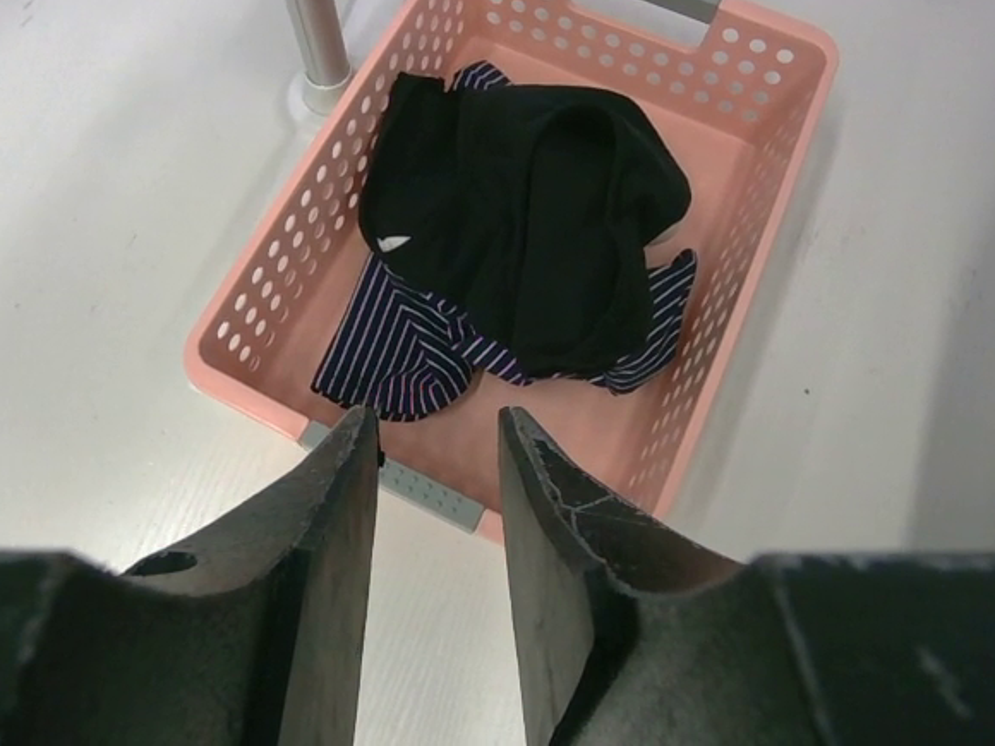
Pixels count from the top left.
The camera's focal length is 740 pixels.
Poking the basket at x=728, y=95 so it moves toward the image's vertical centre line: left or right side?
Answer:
right
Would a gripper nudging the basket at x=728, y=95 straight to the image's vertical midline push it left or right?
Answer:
left
